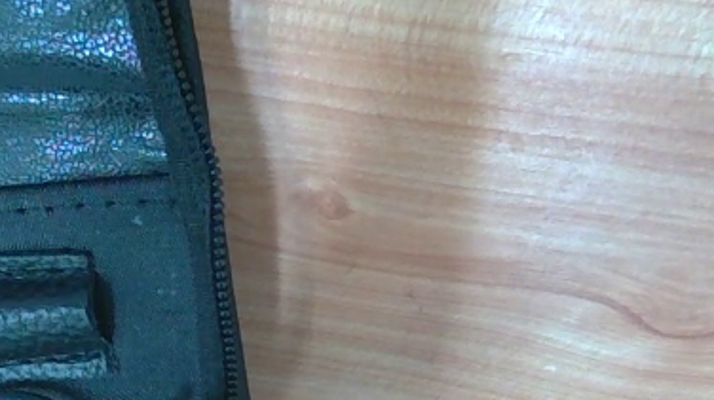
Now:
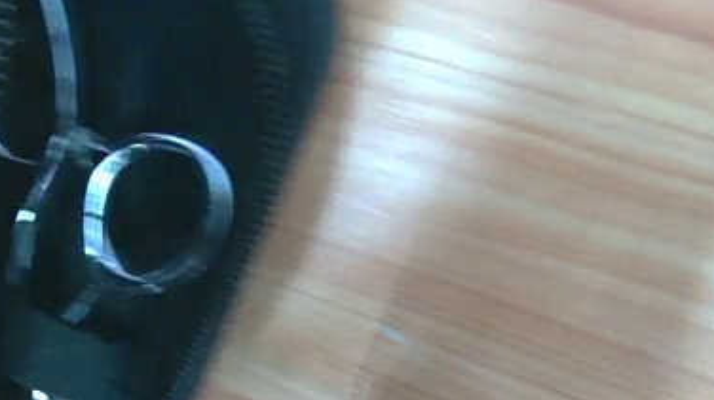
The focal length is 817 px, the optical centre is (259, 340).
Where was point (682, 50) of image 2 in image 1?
out of view
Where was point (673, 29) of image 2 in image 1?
out of view
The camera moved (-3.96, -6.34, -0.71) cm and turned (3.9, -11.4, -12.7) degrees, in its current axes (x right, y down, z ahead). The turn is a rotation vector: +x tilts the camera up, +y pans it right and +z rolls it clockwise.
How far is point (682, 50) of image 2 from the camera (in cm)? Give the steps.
In image 1: out of view, so can't triangulate
Estimated depth ≈ 10.8 cm
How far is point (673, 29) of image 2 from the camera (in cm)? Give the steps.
In image 1: out of view, so can't triangulate
Estimated depth ≈ 10.7 cm
